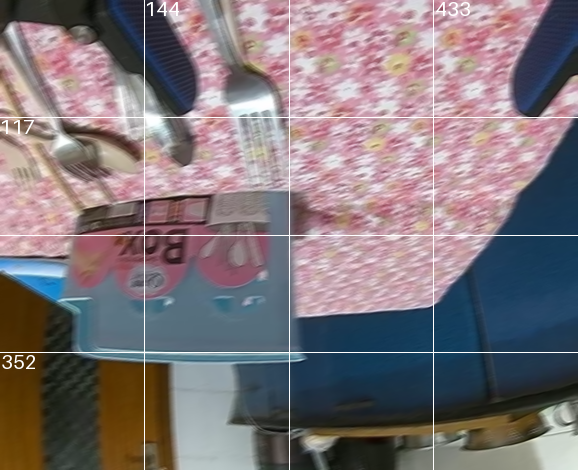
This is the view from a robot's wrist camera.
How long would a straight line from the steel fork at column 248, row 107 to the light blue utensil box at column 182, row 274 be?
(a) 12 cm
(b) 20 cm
a
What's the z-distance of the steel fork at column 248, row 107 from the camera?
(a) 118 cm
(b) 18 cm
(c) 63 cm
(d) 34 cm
b
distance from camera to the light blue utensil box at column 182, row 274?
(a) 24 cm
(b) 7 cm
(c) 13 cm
a
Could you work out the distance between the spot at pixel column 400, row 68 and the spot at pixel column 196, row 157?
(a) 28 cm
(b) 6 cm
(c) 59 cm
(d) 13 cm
d
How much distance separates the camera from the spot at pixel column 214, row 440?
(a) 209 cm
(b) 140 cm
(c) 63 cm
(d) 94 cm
b
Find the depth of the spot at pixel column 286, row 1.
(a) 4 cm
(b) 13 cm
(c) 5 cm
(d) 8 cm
b
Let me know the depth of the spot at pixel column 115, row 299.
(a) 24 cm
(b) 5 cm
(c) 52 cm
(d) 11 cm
a
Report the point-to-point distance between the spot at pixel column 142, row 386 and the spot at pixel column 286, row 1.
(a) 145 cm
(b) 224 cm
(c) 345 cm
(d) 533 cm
a
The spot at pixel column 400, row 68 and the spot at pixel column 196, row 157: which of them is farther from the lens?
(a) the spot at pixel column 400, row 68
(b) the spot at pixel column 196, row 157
b
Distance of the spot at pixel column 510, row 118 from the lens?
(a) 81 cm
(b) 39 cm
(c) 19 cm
c
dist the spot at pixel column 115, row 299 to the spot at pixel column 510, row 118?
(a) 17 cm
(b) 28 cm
b
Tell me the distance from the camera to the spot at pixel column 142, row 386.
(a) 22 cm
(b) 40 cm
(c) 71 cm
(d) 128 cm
d
